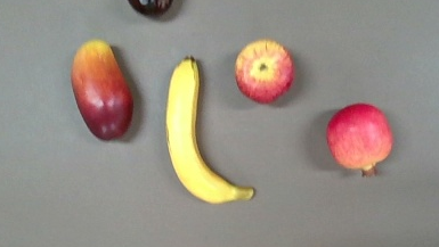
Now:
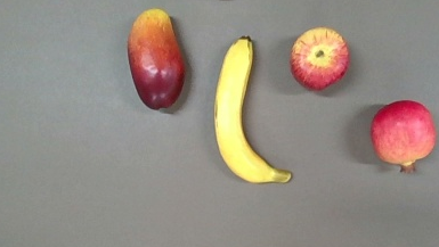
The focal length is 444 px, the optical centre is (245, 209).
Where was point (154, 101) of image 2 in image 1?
[105, 133]
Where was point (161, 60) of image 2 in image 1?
[105, 92]
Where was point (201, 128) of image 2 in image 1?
[157, 153]
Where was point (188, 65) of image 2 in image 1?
[137, 92]
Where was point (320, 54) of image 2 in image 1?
[263, 67]
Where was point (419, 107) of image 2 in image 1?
[371, 110]
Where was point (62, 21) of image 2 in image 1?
[6, 62]
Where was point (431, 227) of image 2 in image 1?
[403, 227]
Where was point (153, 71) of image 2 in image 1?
[98, 103]
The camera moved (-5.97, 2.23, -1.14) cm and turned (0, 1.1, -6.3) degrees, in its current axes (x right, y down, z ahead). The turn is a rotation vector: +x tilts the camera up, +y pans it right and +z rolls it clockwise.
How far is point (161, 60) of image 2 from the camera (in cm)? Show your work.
Match in image 1: (105, 92)
Lens distortion: small
With the camera's turn undone = (105, 92) rotated by (0, -1.1, 6.3) degrees = (109, 76)
Parallax in x = 109 - 161 = -52 px
Pixels from centre = 109 - 245 = -136 px
Depth = (focal length * move right - pixels from centre * move ahead) / parallax = (444 * (-5.97) - (-136) * (-1.14)) / (-52) = (-2650.68 - 155.04) / (-52) = -2805.72 / (-52) = 54.0 cm
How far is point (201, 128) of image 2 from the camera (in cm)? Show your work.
Match in image 1: (157, 153)
Lens distortion: small
With the camera's turn undone = (157, 153) rotated by (0, -1.1, 6.3) degrees = (155, 143)
Parallax in x = 155 - 201 = -46 px
Pixels from centre = 155 - 245 = -90 px
Depth = (focal length * move right - pixels from centre * move ahead) / parallax = (444 * (-5.97) - (-90) * (-1.14)) / (-46) = (-2650.68 - 102.6) / (-46) = -2753.28 / (-46) = 59.9 cm
